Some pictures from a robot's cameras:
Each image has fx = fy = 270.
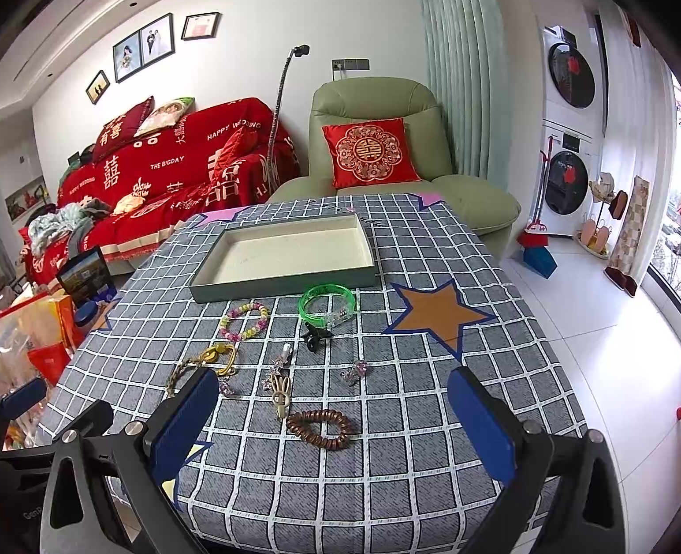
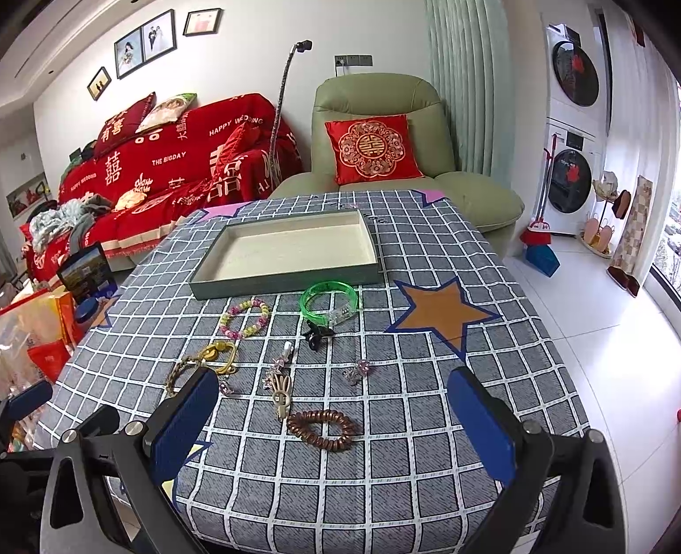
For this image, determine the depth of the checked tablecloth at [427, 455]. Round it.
19cm
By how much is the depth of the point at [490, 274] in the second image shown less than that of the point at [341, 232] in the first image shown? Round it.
16cm
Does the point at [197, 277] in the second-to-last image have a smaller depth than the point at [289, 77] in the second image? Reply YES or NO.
YES
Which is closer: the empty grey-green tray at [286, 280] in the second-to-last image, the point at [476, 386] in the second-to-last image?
The point at [476, 386] in the second-to-last image
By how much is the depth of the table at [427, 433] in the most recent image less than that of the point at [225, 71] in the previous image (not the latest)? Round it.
122cm
